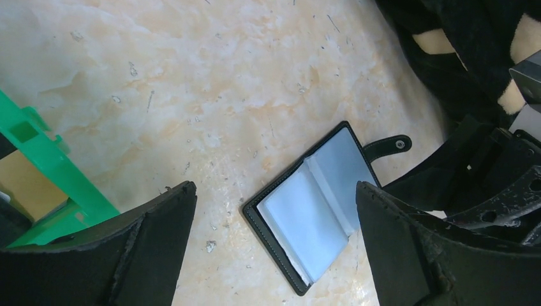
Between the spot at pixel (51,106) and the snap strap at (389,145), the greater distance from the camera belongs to the snap strap at (389,145).
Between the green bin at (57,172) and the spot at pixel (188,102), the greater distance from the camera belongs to the spot at pixel (188,102).
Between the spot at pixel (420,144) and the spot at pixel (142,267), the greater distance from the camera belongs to the spot at pixel (420,144).
